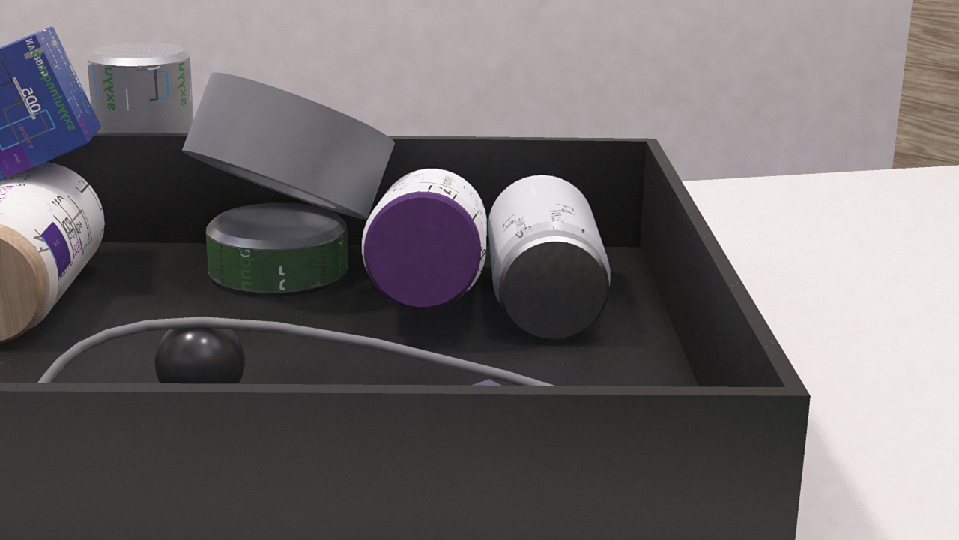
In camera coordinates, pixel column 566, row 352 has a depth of 0.73 m.
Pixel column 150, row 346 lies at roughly 0.73 m from the camera.
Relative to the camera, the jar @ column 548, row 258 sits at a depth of 0.72 m.
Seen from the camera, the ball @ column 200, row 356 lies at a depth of 0.63 m.
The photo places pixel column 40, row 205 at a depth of 0.74 m.
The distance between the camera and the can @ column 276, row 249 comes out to 0.79 m.
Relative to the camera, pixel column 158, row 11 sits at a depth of 1.25 m.
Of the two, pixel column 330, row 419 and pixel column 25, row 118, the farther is pixel column 25, row 118.
